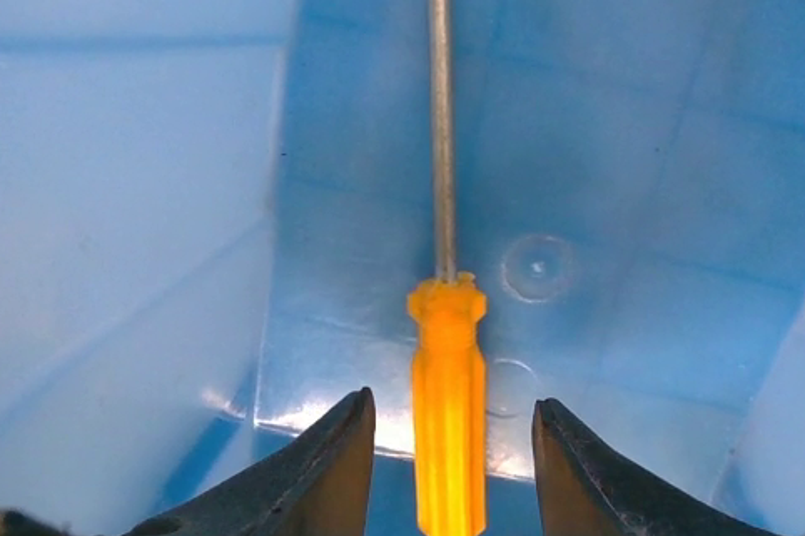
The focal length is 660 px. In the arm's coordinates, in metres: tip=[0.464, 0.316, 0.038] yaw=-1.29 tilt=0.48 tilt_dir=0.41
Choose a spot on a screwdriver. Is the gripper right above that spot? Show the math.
Screwdriver: pixel (448, 428)
Where the gripper would land: (451, 408)
Error right in the image: about -0.001 m
Error up in the image: about -0.004 m
Image right, in the arm's axes = (cos(yaw), sin(yaw)) = (cos(-1.29), sin(-1.29)) = (0.277, -0.961)
Image up, in the arm's axes = (-sin(yaw), cos(yaw)) = (0.961, 0.277)
Move = error right * image right + error up * image up = -0.001 * (0.277, -0.961) + (-0.004) * (0.961, 0.277) = (-0.004, 0.000) m
Goal = tip + move = (0.464, 0.316) + (-0.004, 0.000) = (0.460, 0.316) m
Distance to move = sqrt((-0.004)^2 + 0.000^2) = 0.004 m
Lined up (within 0.02 m)? 0.004 < 0.02, so yes
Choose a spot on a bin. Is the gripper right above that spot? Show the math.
Bin: pixel (89, 177)
Where the gripper would land: (451, 408)
Error right in the image: about -0.086 m
Error up in the image: about 0.048 m
Image right, in the arm's axes = (cos(yaw), sin(yaw)) = (cos(-1.29), sin(-1.29)) = (0.277, -0.961)
Image up, in the arm's axes = (-sin(yaw), cos(yaw)) = (0.961, 0.277)
Move = error right * image right + error up * image up = -0.086 * (0.277, -0.961) + 0.048 * (0.961, 0.277) = (0.022, 0.096) m
Goal = tip + move = (0.464, 0.316) + (0.022, 0.096) = (0.486, 0.412) m
Distance to move = sqrt(0.022^2 + 0.096^2) = 0.098 m
Lined up (within 0.02 m)? 0.098 >= 0.02, so no
